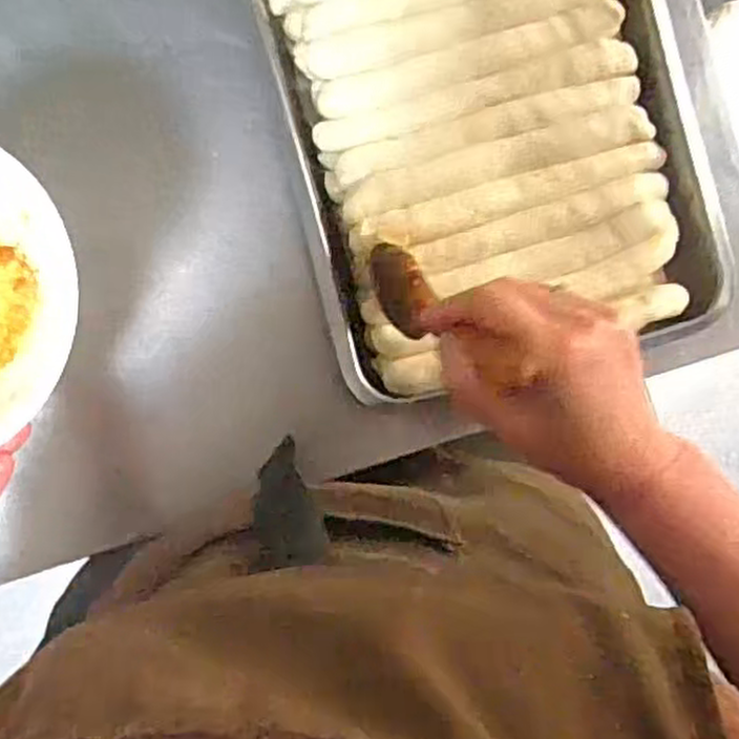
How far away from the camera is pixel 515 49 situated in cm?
50.4

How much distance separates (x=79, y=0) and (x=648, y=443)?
66.4 centimetres

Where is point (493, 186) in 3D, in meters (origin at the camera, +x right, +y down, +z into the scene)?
(0.077, -0.114, 0.505)

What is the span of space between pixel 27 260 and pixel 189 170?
0.20 metres

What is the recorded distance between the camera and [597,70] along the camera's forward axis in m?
0.51

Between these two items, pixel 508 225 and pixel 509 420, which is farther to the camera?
pixel 508 225

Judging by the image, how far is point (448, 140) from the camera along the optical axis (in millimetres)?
505

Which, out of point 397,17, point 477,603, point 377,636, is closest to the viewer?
point 377,636

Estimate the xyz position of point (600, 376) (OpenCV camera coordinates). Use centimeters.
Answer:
(9.7, 0.3, 34.3)

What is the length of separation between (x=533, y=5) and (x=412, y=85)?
89 mm

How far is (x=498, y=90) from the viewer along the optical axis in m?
0.51

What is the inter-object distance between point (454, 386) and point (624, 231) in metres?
0.21

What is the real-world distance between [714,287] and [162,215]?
364mm

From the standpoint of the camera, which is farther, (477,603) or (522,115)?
(522,115)

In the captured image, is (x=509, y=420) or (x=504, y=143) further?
(x=504, y=143)

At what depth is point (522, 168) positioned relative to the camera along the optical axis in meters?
0.50

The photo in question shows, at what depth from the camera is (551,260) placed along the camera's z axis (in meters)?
0.51

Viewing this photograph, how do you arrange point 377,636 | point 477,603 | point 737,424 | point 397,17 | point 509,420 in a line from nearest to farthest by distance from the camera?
point 377,636 → point 477,603 → point 509,420 → point 397,17 → point 737,424

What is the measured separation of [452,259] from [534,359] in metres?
0.19

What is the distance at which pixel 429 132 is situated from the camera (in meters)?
0.51

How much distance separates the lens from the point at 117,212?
0.54 metres

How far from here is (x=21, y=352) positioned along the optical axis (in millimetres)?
365

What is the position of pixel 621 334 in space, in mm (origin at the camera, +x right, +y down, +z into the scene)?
(109, -15, 354)
